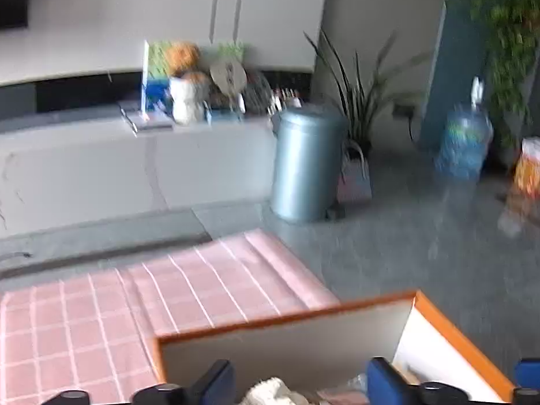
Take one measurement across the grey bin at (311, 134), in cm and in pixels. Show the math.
Physical size ≈ 23.9 cm
Opposite edges: (275, 162), (341, 165)
Size in the image = √((341 − 275)² + (165 − 162)²) = 66 px
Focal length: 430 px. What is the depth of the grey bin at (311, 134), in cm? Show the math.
Depth = focal length × physical size / size in the image = 430 × 23.9 / 66 = 155.7 cm
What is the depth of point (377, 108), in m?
2.041
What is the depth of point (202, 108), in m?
1.497
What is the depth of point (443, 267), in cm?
146.8
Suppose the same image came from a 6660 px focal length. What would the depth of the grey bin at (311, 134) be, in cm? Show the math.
Depth = focal length × physical size / size in the image = 6660 × 23.9 / 66 = 2411.7 cm
